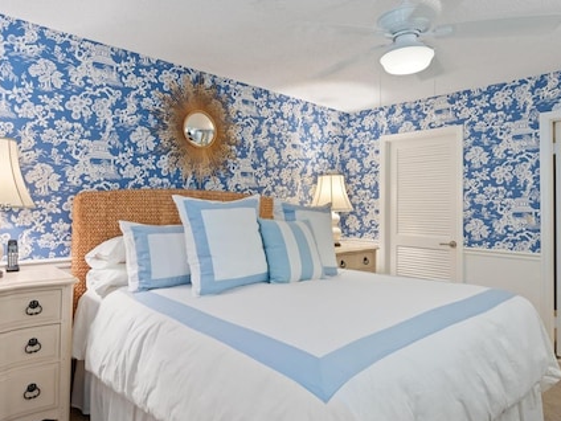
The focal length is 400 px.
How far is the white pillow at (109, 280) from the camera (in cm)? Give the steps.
Edges: (85, 280), (127, 280)
True span ≈ 23.2 cm
Span in the image = 127 - 85 = 42 px
Depth = focal length * true span / span in the image = 400 * 23.2 / 42 = 221.0 cm
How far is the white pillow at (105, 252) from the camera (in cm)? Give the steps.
Edges: (84, 258), (125, 249)
True span ≈ 24.2 cm
Span in the image = sqrt((125 - 84)^2 + (258 - 249)^2) = 42 px
Depth = focal length * true span / span in the image = 400 * 24.2 / 42 = 230.5 cm
